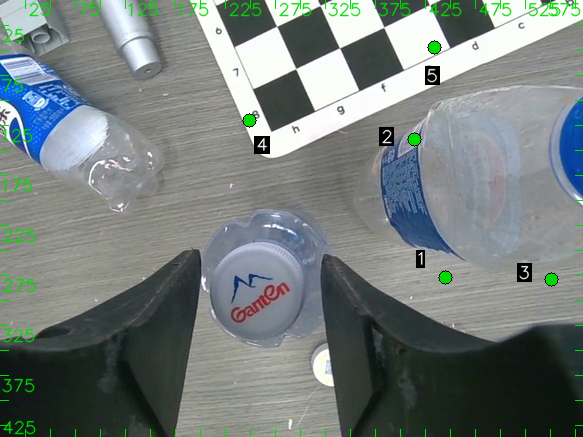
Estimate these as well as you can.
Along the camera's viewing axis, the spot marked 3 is 307 millimetres out.
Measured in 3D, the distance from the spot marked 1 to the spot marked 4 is 194 millimetres.
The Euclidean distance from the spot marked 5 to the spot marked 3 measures 196 millimetres.
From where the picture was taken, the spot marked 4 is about 308 millimetres away.
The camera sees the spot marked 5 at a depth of 307 millimetres.
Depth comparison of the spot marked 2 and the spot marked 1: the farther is the spot marked 1.
